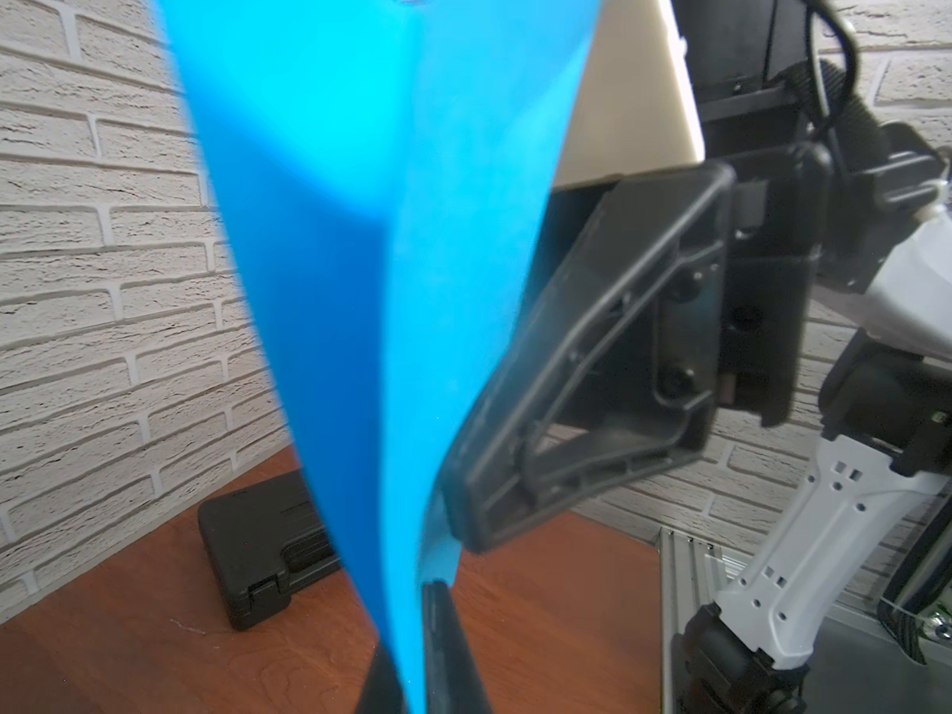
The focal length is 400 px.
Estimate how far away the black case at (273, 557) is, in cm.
57.2
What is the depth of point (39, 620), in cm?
47.3
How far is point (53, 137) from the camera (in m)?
0.45
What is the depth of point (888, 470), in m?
0.31
